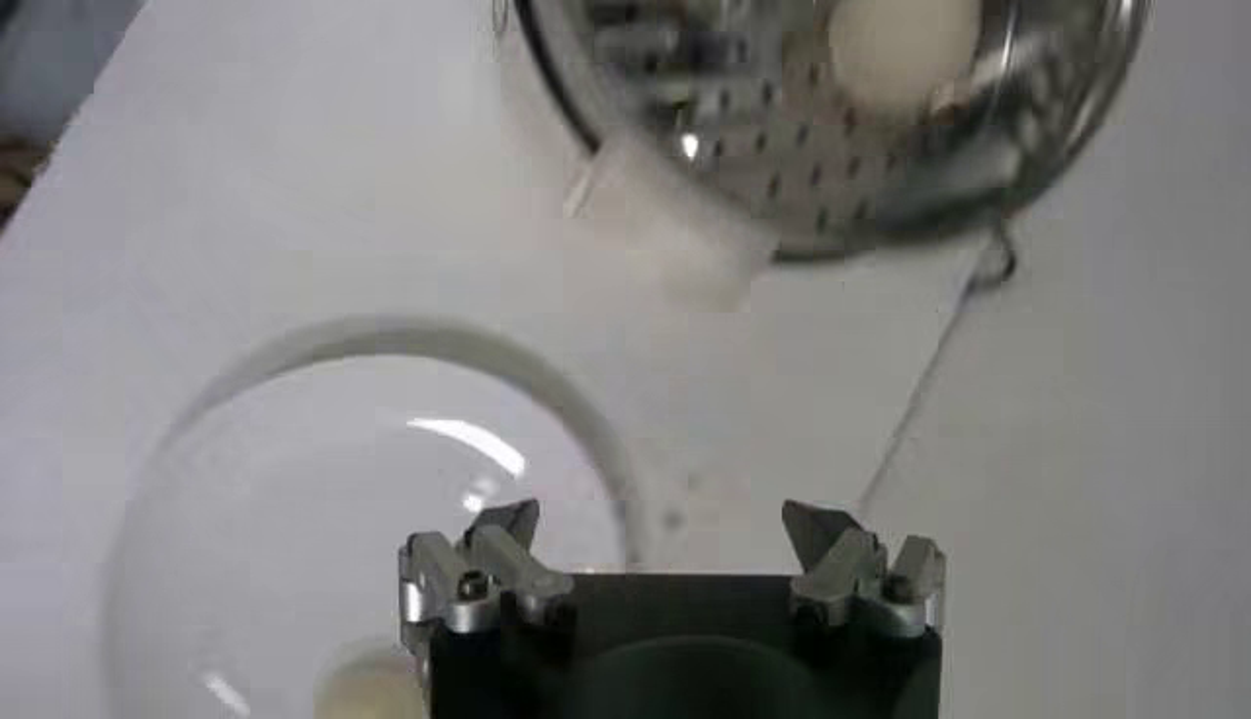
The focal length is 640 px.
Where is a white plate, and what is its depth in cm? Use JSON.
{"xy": [362, 450], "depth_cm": 41.8}
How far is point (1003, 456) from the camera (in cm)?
45.4
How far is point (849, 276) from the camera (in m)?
0.517
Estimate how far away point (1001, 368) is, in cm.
49.5
